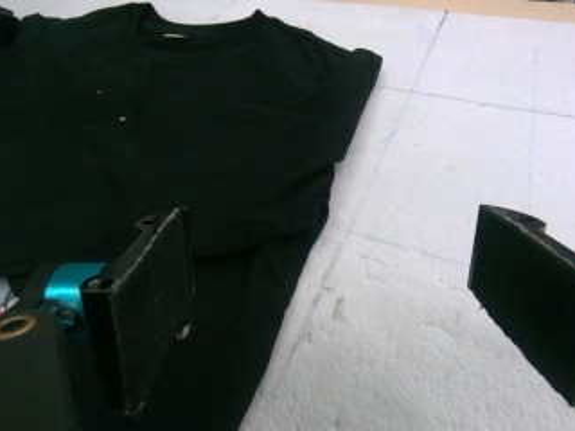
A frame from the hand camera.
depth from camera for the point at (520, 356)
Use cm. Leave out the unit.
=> 13.9
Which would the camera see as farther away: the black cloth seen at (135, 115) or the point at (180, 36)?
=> point at (180, 36)
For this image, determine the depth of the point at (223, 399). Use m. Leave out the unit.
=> 0.136
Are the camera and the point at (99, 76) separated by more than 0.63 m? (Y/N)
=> N
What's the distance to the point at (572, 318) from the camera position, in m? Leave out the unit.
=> 0.068
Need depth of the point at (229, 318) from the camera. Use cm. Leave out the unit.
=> 15.5
